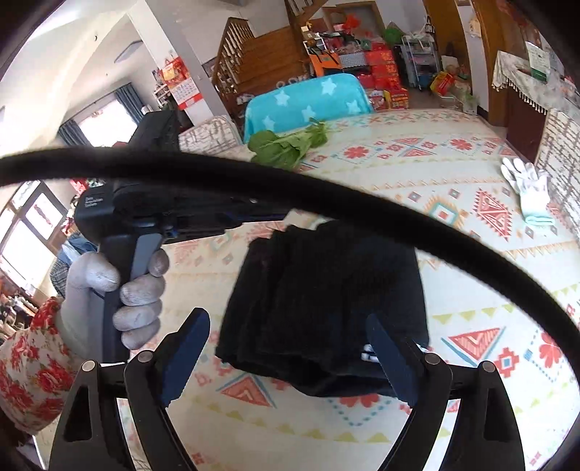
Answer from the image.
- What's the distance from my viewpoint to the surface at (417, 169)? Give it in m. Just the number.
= 0.33
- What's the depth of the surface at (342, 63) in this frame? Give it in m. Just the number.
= 1.86
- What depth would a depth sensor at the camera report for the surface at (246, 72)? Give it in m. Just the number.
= 2.83
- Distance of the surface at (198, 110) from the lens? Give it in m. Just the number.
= 2.17
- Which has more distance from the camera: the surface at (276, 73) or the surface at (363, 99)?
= surface at (276, 73)
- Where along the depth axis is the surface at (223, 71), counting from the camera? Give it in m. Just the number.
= 2.70
